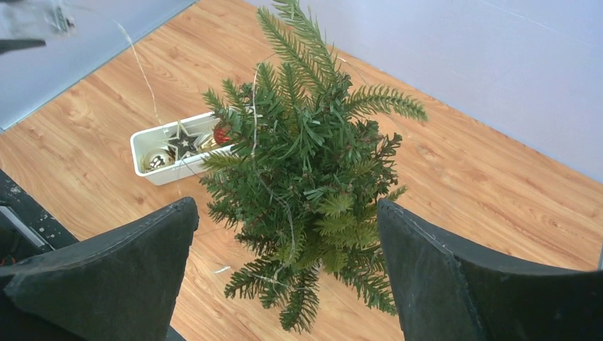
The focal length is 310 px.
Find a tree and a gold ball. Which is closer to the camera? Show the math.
Tree: at (302, 177), depth: about 21.2 cm
Gold ball: at (158, 159), depth: about 56.8 cm
Depths: 21.2 < 56.8
Closer: tree
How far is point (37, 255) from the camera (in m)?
0.52
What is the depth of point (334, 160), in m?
0.21
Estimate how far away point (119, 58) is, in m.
0.75
